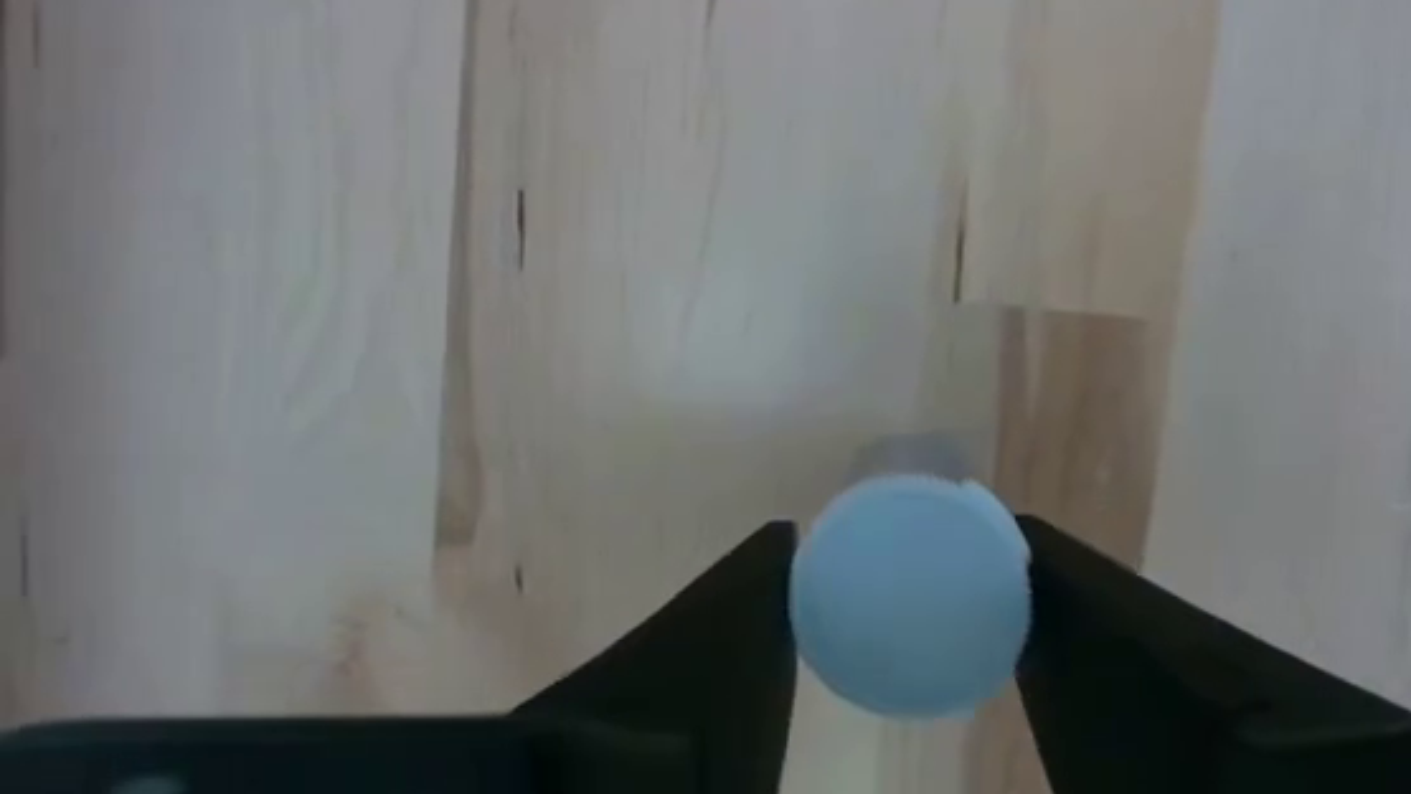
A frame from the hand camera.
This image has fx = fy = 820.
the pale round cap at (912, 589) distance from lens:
9 centimeters
